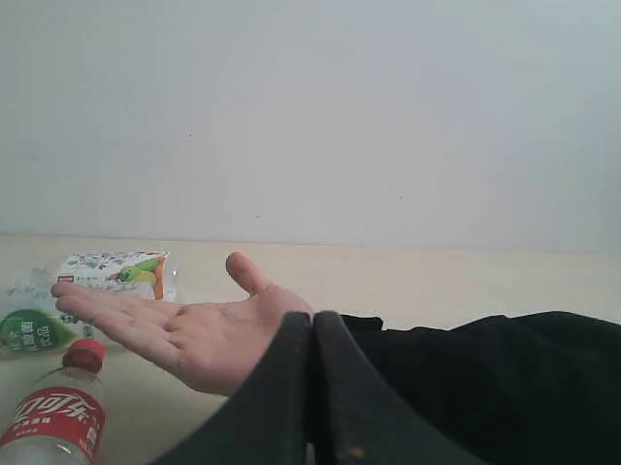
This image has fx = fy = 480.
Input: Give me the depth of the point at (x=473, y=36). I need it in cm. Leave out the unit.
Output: 59.8
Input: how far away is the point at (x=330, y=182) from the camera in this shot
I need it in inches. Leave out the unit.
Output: 27.1
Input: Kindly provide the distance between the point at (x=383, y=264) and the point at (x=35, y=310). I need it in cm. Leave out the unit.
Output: 41.9
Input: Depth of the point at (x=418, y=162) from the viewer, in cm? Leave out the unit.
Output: 66.8
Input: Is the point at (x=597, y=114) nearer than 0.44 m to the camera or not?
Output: no
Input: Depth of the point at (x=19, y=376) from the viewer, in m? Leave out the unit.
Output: 0.446
